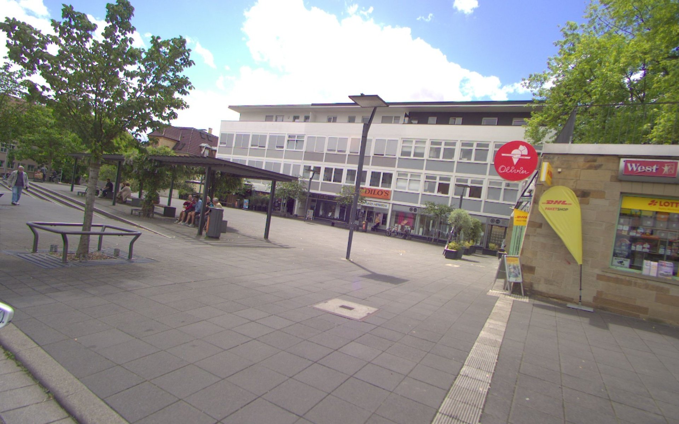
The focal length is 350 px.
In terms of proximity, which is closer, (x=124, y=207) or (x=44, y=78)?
(x=44, y=78)

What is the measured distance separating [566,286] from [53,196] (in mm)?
26499

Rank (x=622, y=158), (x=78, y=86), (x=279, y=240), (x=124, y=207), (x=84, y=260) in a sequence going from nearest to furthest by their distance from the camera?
(x=84, y=260) → (x=78, y=86) → (x=622, y=158) → (x=279, y=240) → (x=124, y=207)

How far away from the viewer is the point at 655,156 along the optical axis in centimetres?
738

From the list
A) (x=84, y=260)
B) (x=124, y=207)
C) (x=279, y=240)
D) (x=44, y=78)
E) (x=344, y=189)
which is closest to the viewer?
(x=44, y=78)

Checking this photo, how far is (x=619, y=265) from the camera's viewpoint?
7783 mm

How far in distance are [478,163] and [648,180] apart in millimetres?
26315

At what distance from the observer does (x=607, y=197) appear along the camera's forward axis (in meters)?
7.80

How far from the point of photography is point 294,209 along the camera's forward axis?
4362 cm

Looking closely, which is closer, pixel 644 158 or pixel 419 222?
pixel 644 158

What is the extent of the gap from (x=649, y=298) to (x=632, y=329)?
1528 mm

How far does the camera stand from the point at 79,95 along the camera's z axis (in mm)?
6058

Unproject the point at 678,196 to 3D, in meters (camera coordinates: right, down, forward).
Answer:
(6.96, -0.50, 7.20)

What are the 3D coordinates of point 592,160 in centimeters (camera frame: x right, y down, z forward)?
(577, -134, 801)

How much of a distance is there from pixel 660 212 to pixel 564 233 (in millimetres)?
1851

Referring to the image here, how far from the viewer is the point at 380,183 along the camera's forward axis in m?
37.2

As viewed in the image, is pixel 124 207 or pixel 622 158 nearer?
pixel 622 158

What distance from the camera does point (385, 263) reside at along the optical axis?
12057mm

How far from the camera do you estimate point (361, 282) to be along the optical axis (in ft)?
25.1

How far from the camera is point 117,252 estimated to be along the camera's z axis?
7.33 meters

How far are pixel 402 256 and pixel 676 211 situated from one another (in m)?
9.55

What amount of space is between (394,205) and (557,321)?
3028cm

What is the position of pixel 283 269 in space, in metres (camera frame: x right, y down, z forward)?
(-1.38, 1.09, 8.29)
